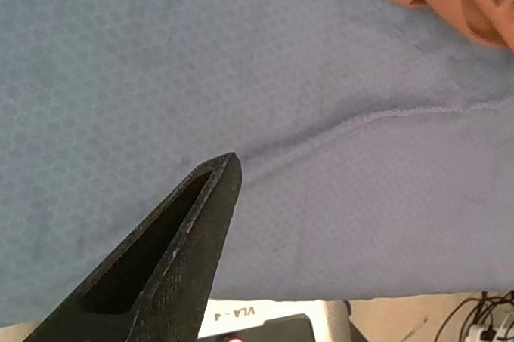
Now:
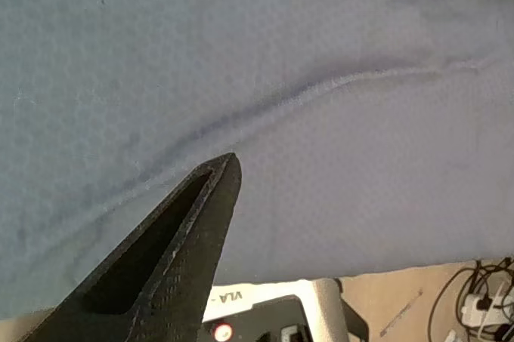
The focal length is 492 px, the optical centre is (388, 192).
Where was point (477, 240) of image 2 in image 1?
[488, 271]
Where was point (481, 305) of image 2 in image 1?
[484, 336]
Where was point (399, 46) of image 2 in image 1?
[426, 86]
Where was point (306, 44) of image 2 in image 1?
[343, 81]
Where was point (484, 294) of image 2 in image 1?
[488, 326]
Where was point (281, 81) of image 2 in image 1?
[318, 114]
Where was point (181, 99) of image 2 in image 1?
[229, 127]
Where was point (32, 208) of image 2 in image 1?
[92, 219]
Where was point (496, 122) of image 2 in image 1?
[512, 160]
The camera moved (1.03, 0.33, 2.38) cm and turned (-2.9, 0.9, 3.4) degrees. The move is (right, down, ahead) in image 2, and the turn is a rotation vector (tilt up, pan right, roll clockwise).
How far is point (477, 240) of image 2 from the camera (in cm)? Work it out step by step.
In image 1: (488, 271)
Lens distortion: small
With the camera's turn undone = (488, 271) rotated by (2.9, -0.9, -3.4) degrees = (483, 240)
Parallax in x = 483 - 477 = 6 px, too small to triangulate
Depth by eye ≈ 49.4 cm
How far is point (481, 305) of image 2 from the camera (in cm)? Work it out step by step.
In image 1: (484, 336)
Lens distortion: small
With the camera's turn undone = (484, 336) rotated by (2.9, -0.9, -3.4) degrees = (482, 303)
Parallax in y = 303 - 305 = -2 px, too small to triangulate
Depth by eye ≈ 137.0 cm
